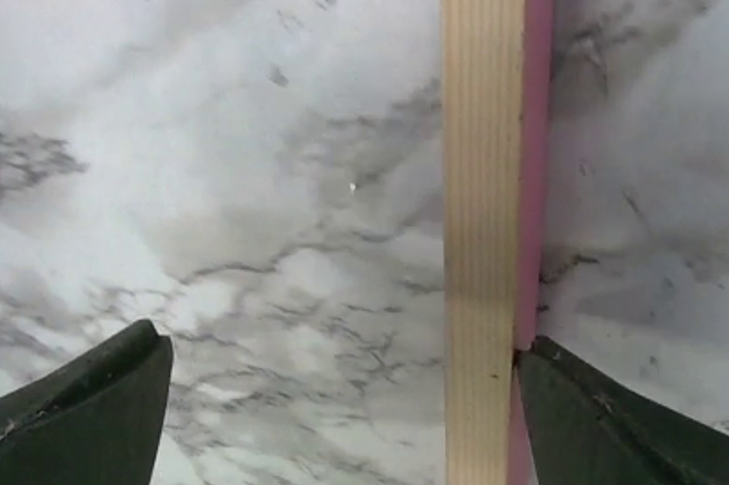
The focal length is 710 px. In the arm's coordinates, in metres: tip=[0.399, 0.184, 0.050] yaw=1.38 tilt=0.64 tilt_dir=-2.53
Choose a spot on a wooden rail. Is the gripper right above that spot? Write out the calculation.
Wooden rail: pixel (480, 184)
Where the gripper would land: (411, 283)
Offset right in the image ≈ 0.024 m
Offset up in the image ≈ 0.036 m
Image right, in the arm's axes = (cos(yaw), sin(yaw)) = (cos(1.38), sin(1.38)) = (0.190, 0.982)
Image up, in the arm's axes = (-sin(yaw), cos(yaw)) = (-0.982, 0.190)
Move = offset right · image right + offset up · image up = 0.024 · (0.190, 0.982) + 0.036 · (-0.982, 0.190) = (-0.031, 0.030) m
Target = tip + move = (0.399, 0.184) + (-0.031, 0.030) = (0.368, 0.214) m
Length of the move = √((-0.031)² + 0.030²) = 0.043 m
Lined up (within 0.02 m)? 0.043 ≥ 0.02, so no
